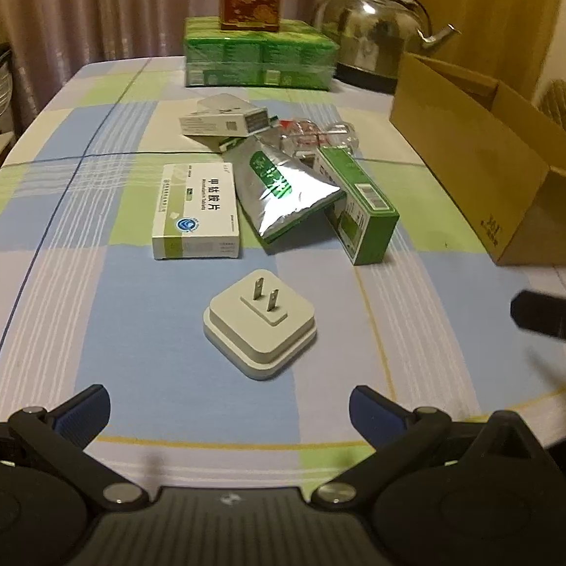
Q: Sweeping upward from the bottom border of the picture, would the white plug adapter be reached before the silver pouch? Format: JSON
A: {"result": "yes"}
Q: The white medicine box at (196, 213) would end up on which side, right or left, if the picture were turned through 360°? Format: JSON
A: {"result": "left"}
